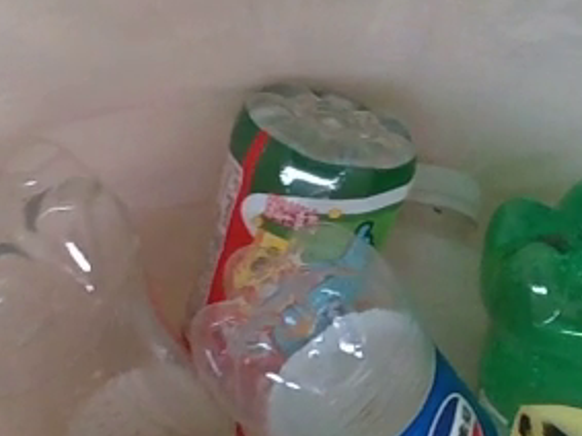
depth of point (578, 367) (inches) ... 10.6
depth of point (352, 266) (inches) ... 9.8
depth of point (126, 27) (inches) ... 7.9
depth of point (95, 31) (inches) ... 7.7
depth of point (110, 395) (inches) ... 10.1
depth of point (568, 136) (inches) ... 10.3
